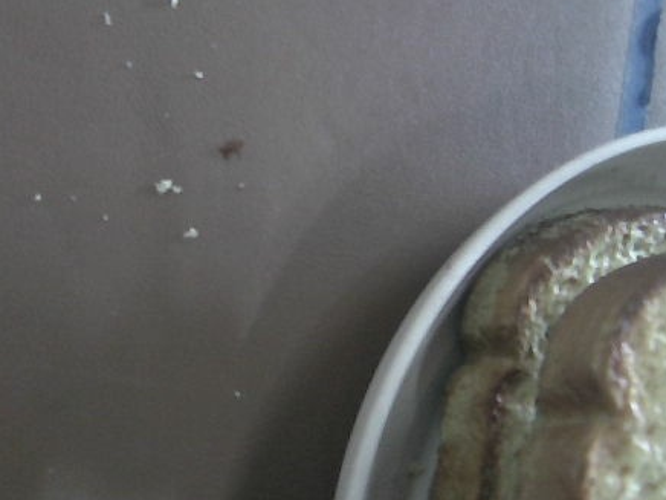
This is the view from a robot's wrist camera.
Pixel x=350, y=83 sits 0.158 meters from the camera.
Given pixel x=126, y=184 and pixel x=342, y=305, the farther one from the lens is pixel x=342, y=305.
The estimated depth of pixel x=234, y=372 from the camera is 0.153 meters.
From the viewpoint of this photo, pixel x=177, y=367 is 0.147 meters away.
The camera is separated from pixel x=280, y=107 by 0.151 meters.
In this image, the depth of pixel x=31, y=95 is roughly 0.129 meters.
